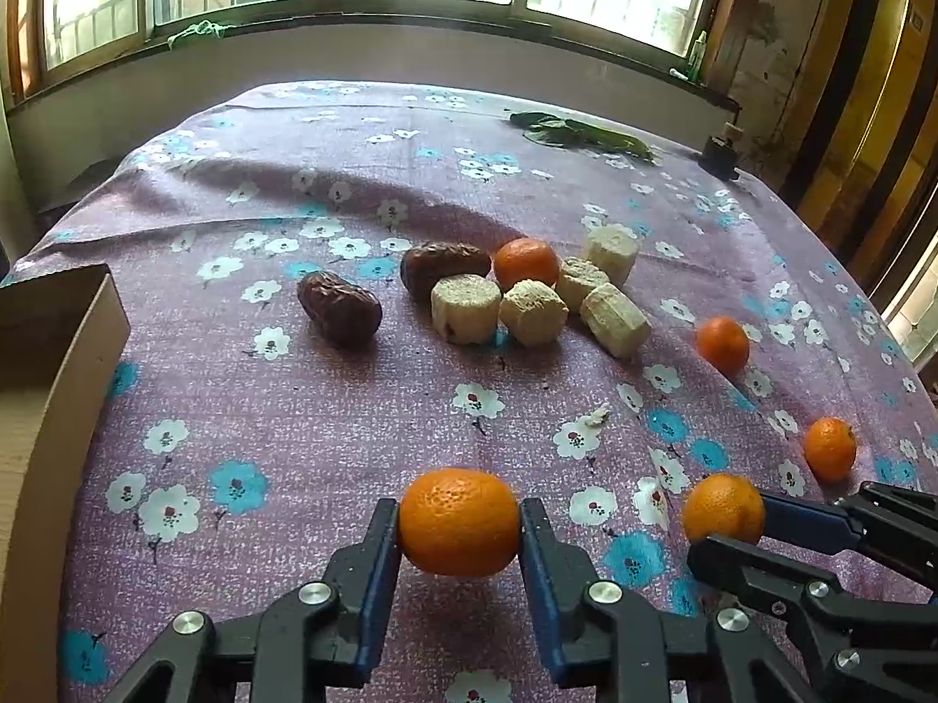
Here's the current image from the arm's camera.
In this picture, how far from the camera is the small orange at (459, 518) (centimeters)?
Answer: roughly 10.4 centimeters
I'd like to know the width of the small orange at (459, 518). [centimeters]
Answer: roughly 3.2 centimeters
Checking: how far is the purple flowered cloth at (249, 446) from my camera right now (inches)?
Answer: roughly 6.0 inches
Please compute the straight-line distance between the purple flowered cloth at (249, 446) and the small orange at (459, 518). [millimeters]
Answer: roughly 96 millimeters
